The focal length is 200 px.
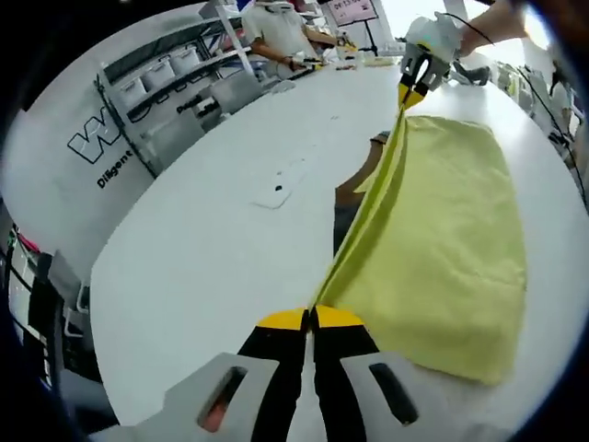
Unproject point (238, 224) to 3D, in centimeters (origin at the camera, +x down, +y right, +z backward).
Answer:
(0.5, -7.5, -23.6)

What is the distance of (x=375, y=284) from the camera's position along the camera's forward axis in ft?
0.424

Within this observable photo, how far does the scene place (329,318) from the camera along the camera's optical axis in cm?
9.3

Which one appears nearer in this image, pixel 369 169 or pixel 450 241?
pixel 450 241

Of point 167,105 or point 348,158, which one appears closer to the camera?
point 348,158

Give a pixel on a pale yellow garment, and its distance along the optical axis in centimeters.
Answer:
(451, 249), 12.1 centimeters

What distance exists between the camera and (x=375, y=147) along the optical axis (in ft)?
0.810

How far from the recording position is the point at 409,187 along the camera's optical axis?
0.178 meters

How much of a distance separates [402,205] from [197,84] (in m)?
2.837

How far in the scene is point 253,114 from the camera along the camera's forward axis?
60.5 centimetres

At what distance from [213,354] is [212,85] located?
7.198 feet

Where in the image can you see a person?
[277, 28]

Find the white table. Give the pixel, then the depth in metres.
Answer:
(203, 239), 0.240 metres

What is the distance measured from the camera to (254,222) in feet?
0.748

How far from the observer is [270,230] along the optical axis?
0.211 metres

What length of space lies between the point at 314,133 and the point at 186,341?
1.209 feet

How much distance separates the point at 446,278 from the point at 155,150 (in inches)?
71.88

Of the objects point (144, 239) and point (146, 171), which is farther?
point (146, 171)

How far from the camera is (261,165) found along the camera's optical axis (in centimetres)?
31.5

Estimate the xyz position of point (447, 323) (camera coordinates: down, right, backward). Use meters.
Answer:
(0.069, 0.100, -0.089)

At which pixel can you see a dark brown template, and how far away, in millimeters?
(355, 183), 210 millimeters
